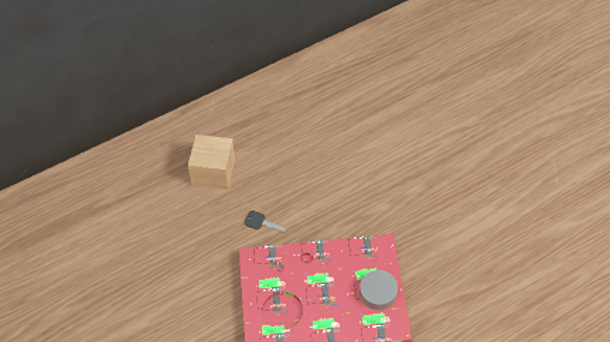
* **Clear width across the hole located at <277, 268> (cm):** 1.5
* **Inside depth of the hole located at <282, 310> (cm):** 0.7
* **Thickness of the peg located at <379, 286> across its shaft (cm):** 4.4
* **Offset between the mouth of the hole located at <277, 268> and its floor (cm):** 0.4
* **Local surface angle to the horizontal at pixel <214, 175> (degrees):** 89
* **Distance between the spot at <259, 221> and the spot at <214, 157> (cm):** 9.8
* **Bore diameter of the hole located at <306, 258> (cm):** 1.5
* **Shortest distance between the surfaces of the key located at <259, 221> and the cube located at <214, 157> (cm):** 4.4
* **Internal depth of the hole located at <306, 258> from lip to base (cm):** 0.6
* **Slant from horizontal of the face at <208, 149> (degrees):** 0
